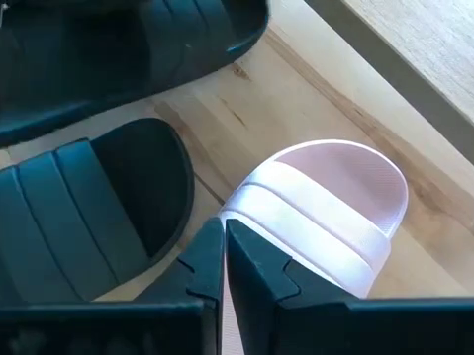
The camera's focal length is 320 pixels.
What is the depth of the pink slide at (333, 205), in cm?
20.7
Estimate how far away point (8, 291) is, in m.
0.194
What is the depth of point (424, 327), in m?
0.035
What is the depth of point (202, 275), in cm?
6.6
